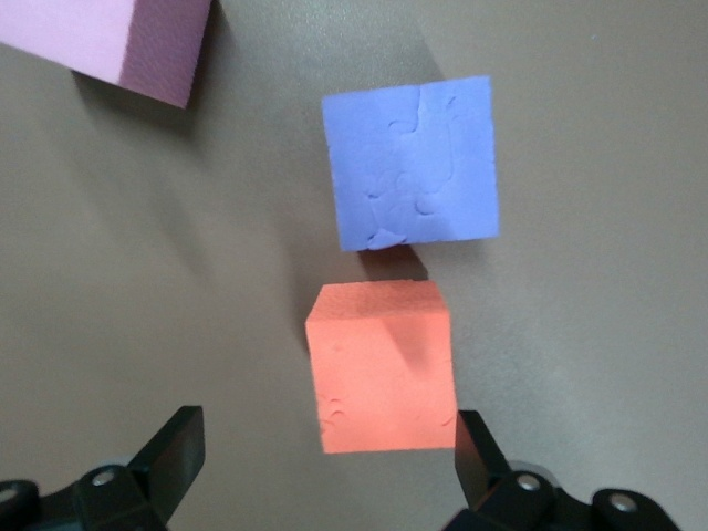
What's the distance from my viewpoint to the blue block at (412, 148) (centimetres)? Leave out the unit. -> 16.0
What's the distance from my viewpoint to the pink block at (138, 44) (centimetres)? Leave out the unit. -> 16.3
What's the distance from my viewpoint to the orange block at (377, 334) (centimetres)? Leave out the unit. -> 17.7
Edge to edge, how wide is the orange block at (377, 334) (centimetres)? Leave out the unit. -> 5.8
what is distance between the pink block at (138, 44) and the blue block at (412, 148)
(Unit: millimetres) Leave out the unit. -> 112
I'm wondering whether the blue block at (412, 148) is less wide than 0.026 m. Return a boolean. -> false
